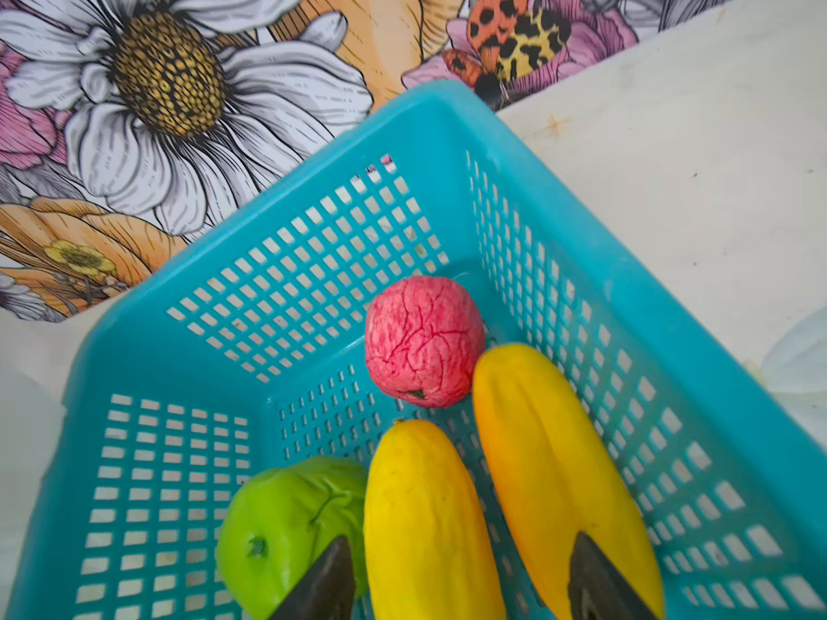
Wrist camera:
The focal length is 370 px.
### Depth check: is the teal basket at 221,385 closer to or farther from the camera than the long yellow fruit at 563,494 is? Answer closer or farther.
Farther

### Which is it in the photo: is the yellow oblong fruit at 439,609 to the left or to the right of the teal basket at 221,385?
Right

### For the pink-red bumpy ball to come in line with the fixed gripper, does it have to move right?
Yes

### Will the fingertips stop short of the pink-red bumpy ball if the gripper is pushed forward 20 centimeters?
No

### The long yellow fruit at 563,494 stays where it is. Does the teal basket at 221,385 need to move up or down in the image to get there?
Down

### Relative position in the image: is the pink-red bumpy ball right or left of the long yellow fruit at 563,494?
Left

